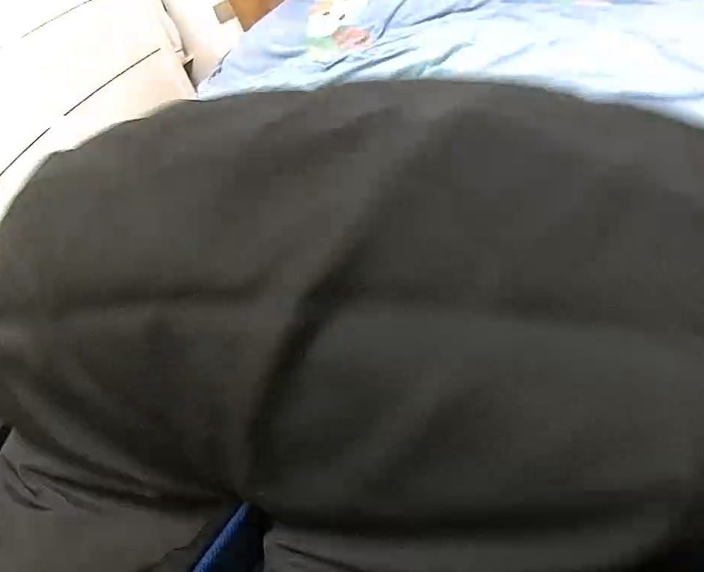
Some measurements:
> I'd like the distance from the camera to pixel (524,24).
63.4 cm.
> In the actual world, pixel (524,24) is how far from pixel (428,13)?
26.9 cm.
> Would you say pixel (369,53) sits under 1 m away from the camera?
Yes.
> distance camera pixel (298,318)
7.6 cm.
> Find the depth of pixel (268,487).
8.3 cm.
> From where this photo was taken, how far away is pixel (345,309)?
7.7 cm.
